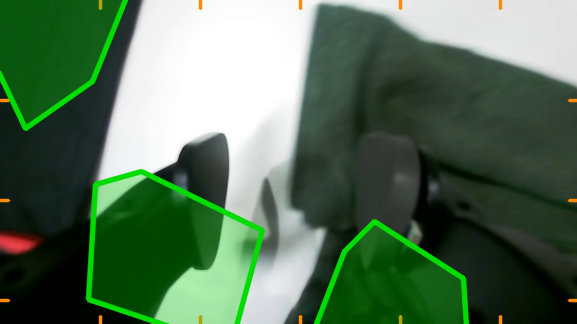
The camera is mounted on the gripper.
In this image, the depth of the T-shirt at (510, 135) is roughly 156 millimetres.
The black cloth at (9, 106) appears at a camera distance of 169 millimetres.
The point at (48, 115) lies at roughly 168 millimetres from the camera.
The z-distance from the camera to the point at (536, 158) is 155 millimetres.
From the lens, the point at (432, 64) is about 154 millimetres away.
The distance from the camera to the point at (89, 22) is 166 millimetres.
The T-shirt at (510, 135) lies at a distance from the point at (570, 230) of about 62 millimetres.
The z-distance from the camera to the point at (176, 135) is 165 millimetres.
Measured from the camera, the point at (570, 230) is 158 millimetres away.
